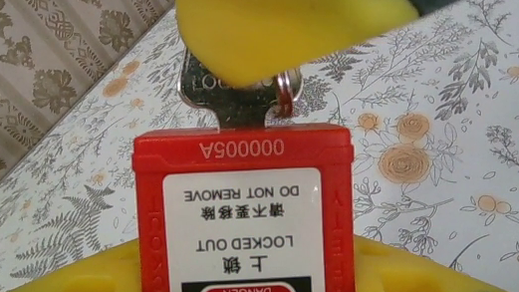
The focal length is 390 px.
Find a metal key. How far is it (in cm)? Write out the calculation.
Location: (239, 108)
Edges: (178, 84), (292, 105)
Size in the image = √((292 − 178)² + (105 − 84)²) = 116 px
Real size ≈ 2.2 cm
Depth = focal length × real size ÷ size in the image = 390 × 2.2 ÷ 116 = 7.4 cm
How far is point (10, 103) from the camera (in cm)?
53.0
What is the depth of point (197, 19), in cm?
6.1
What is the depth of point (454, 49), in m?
0.385
